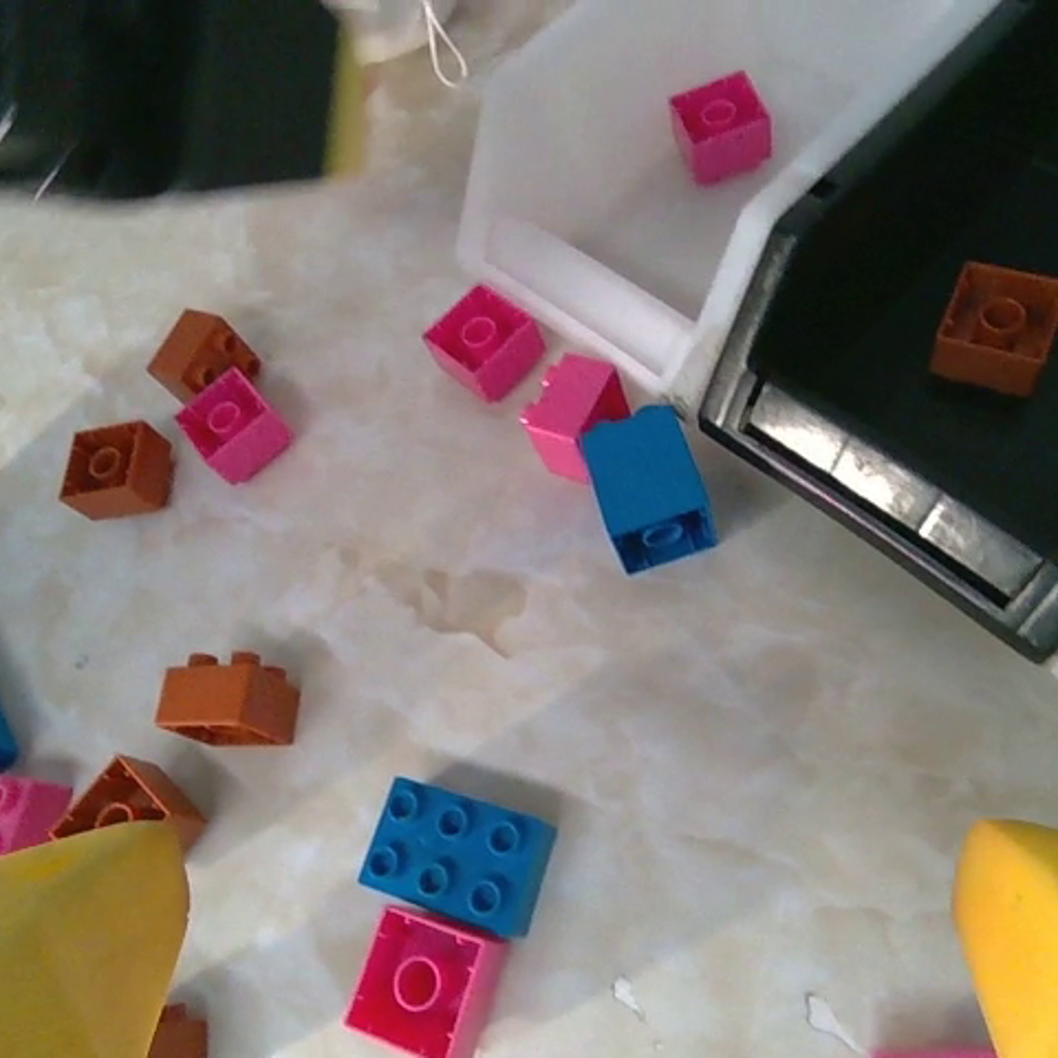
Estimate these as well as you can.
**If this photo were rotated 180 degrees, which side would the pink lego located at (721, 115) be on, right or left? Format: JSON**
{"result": "left"}

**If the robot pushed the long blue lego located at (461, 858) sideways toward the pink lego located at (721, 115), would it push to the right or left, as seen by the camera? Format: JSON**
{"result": "right"}

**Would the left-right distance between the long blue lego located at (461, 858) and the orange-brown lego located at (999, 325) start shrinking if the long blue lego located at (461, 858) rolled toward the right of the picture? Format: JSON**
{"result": "yes"}

